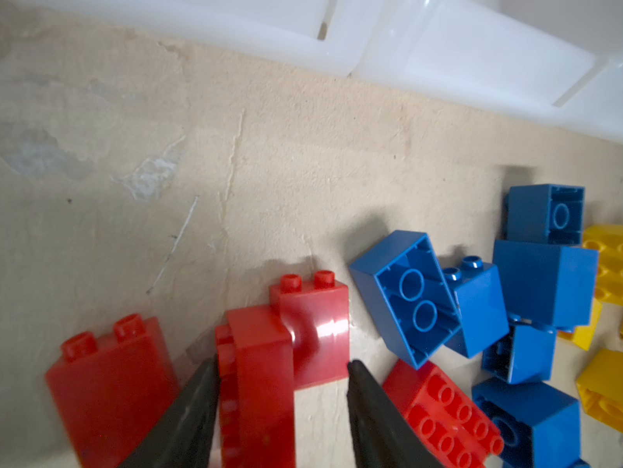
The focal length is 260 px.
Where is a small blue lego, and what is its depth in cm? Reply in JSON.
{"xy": [545, 208], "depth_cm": 14.2}
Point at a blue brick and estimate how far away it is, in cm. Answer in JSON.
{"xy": [397, 273], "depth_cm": 12.0}
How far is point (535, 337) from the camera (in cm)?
15.7
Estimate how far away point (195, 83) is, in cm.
10.6
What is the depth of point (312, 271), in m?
0.126
